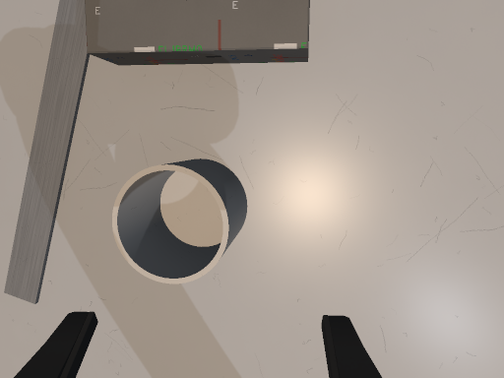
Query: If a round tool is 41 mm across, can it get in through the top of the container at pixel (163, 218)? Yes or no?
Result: yes
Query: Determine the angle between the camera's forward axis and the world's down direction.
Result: 11°
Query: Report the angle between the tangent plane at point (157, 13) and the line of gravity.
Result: 90°
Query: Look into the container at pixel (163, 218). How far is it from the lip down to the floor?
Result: 60 mm
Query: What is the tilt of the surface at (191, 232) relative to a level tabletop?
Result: 0°
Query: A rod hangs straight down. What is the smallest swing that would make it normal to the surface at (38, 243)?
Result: 0°
